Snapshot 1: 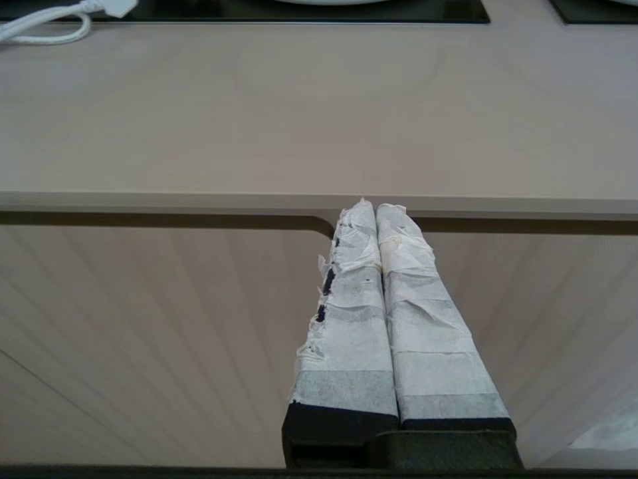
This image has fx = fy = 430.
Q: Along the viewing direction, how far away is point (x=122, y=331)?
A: 0.46 m
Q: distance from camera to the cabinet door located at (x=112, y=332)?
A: 0.47 m
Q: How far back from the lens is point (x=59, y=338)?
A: 0.49 m
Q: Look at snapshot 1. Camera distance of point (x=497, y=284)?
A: 0.36 m
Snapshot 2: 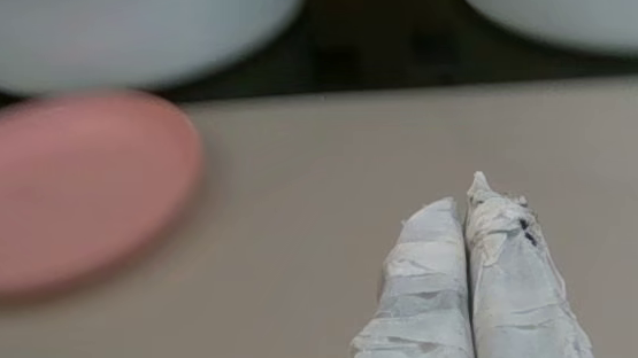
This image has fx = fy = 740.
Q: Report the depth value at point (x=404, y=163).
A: 0.47 m
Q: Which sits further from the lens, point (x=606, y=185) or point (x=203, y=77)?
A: point (x=203, y=77)
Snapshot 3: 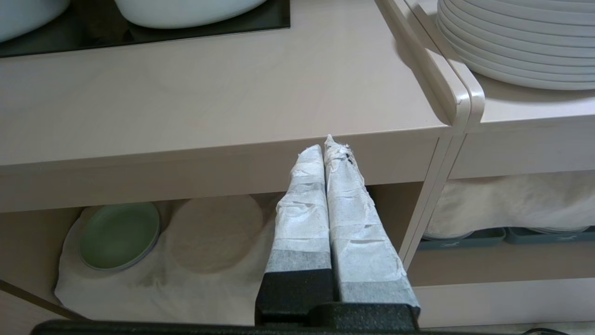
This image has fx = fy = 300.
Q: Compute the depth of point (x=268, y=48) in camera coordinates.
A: 0.41 m
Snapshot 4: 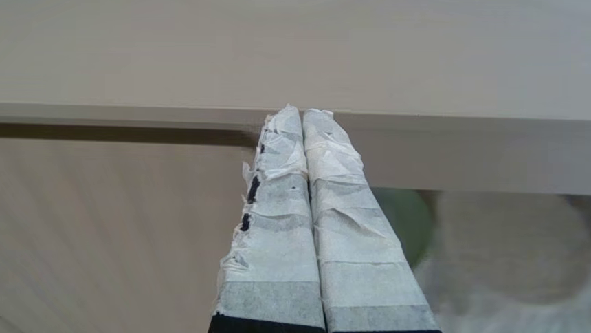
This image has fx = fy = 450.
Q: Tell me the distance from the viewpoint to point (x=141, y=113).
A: 0.28 m
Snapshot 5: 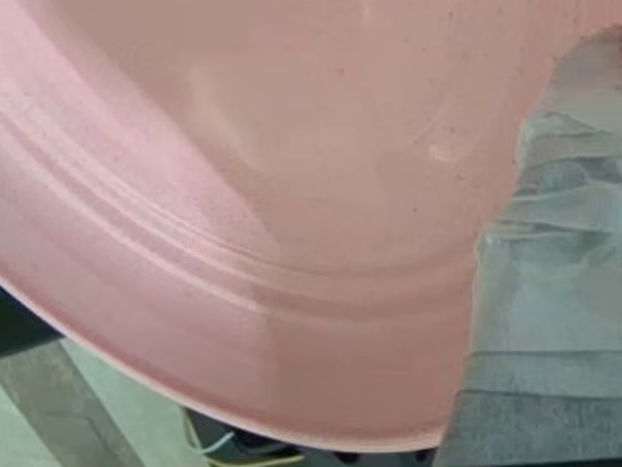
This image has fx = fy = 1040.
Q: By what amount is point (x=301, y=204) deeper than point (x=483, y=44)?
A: 0.05 m
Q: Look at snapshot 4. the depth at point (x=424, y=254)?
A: 0.68 m
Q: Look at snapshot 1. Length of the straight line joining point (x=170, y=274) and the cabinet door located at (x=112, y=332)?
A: 0.15 m
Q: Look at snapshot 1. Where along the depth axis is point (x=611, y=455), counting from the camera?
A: 0.83 m
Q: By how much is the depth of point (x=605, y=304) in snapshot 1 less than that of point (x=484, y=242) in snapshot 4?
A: 0.33 m
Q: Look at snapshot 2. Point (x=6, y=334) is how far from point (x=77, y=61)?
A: 0.23 m
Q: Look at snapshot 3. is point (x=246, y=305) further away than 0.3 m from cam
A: yes
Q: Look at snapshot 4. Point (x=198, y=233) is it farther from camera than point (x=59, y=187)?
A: yes
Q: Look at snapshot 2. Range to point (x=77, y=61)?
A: 0.57 m
